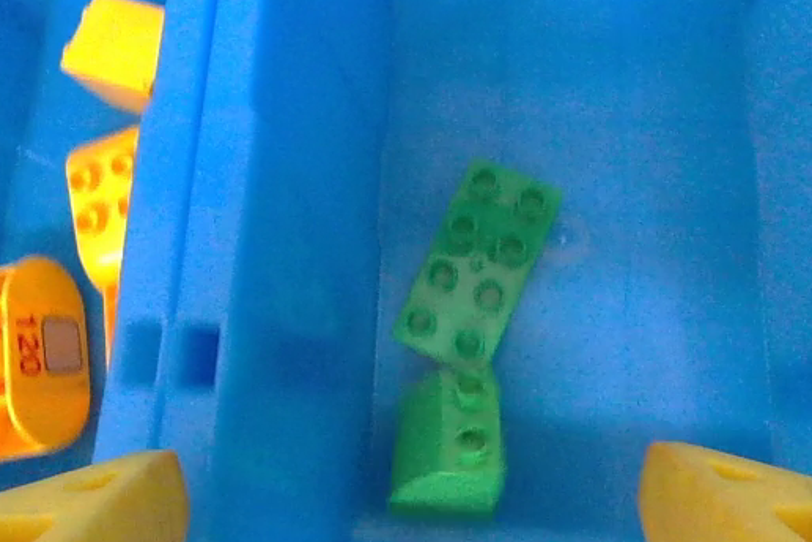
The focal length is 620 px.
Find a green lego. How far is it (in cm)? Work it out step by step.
Position in the image: (490, 240)
Edge pixels: (435, 358), (520, 174)
Span in the image = √((520 - 435)² + (358 - 174)²) = 203 px
Physical span ≈ 6.4 cm
Distance = focal length × physical span / span in the image = 620 × 6.4 / 203 = 19.5 cm
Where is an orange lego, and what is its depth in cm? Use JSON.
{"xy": [0, 331], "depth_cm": 19.2}
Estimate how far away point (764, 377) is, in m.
0.19
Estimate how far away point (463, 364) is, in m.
0.19
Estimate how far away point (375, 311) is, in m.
0.20
